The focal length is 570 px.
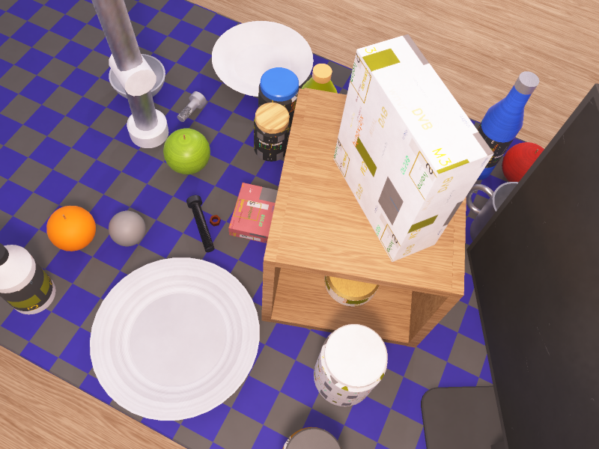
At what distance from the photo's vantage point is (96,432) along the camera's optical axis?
1574 millimetres

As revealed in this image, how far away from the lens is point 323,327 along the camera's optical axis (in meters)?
0.861

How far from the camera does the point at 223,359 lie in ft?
2.743

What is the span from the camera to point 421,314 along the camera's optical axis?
803 millimetres

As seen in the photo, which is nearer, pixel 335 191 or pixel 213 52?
pixel 335 191

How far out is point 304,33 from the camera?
7.662ft

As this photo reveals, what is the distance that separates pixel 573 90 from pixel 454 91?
1.625 feet

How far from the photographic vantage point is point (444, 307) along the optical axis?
2.339ft

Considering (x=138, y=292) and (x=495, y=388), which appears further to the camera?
(x=138, y=292)

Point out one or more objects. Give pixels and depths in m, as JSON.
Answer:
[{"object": "plate", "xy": [259, 55], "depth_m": 1.121}, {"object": "box", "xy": [406, 147], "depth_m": 0.548}, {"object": "bolt", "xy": [192, 105], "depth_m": 1.029}, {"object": "bottle", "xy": [506, 119], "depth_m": 0.885}]

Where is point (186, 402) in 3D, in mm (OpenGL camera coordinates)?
(-159, -250, -796)

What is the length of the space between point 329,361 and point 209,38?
28.44 inches

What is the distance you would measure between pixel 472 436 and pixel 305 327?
28.3 cm

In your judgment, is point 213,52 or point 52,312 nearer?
point 52,312

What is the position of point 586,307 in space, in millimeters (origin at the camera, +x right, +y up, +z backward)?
(279, -80, -552)

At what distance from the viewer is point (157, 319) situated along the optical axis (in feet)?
2.819

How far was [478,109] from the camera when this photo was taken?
2.210 metres

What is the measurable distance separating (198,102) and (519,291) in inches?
25.41
